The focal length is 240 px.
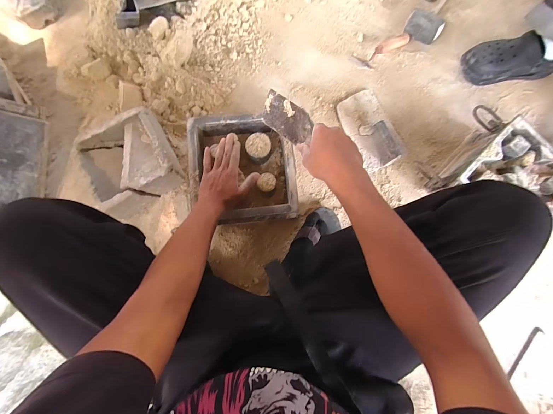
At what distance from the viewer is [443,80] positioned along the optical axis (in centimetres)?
70.8

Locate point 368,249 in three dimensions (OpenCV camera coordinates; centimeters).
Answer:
(11.9, 5.6, 31.1)

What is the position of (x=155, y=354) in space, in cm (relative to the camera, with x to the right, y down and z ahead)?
(-11.4, 13.9, 22.7)

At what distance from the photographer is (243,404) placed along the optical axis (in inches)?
10.45

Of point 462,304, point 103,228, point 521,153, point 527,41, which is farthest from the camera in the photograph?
point 527,41

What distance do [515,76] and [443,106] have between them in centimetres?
19.1

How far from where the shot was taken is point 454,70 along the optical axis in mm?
718

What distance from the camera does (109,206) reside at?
55.3 cm

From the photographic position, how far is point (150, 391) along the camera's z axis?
207mm

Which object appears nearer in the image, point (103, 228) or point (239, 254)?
point (103, 228)

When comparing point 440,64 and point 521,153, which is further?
point 440,64

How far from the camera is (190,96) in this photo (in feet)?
2.19

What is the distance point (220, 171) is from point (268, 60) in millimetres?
422

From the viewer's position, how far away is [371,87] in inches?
27.62

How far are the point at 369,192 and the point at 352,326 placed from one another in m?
0.19

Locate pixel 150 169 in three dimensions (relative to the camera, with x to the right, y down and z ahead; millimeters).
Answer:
(-308, -91, 588)

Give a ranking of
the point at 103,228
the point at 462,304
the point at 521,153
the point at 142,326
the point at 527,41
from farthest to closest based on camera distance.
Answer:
the point at 527,41 > the point at 521,153 > the point at 103,228 > the point at 462,304 > the point at 142,326

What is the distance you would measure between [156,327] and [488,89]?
100.7 cm

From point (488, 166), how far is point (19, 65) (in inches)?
51.94

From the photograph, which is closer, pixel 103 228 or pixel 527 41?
pixel 103 228

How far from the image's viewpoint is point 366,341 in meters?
0.34

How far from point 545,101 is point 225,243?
1031 millimetres

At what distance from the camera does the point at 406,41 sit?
0.73 meters
